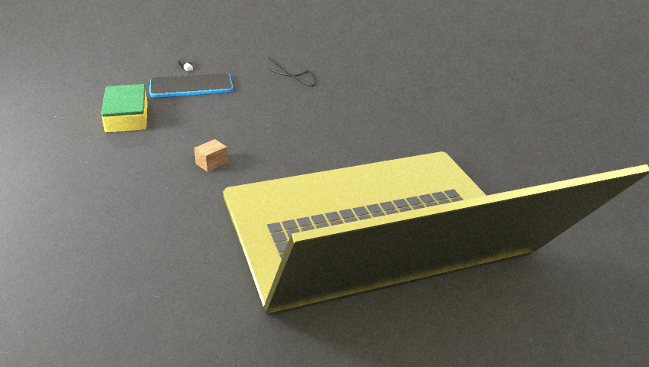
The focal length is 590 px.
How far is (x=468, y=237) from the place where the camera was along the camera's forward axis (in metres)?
0.571

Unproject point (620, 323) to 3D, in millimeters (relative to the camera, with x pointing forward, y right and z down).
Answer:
(640, 318, 150)

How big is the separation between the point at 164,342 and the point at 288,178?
0.299m

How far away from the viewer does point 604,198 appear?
58.0 cm

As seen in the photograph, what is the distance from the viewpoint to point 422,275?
0.668 m

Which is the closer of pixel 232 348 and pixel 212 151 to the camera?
pixel 232 348

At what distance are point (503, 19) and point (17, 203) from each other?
1119 millimetres

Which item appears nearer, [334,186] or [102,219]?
[102,219]

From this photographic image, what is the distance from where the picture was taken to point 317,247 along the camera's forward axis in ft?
1.531

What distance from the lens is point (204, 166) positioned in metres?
0.846

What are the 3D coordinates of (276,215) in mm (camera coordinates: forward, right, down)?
(753, -61, 40)

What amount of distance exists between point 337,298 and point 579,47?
0.927 metres

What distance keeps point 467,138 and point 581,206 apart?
14.91 inches

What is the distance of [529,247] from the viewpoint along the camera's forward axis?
0.693m

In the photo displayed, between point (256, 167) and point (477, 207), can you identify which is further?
point (256, 167)

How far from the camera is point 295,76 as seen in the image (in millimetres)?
1106

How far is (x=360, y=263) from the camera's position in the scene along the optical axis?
0.546 meters
